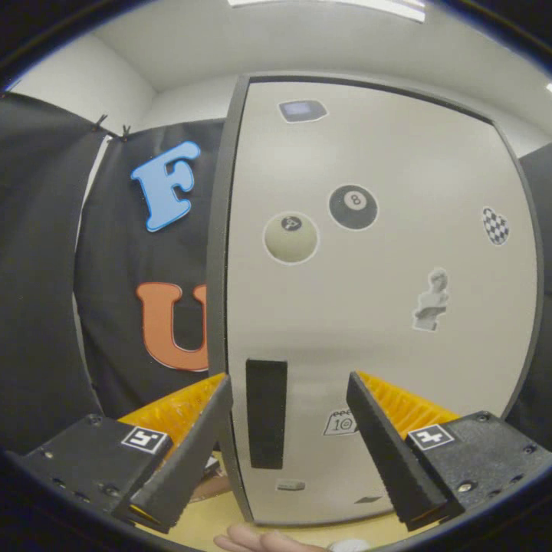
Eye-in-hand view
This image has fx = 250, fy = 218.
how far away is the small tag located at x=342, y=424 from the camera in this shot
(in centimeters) 19.2
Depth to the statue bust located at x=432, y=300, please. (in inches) 7.6
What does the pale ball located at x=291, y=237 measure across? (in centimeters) 4.2
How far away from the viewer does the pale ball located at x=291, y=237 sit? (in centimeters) 19.1
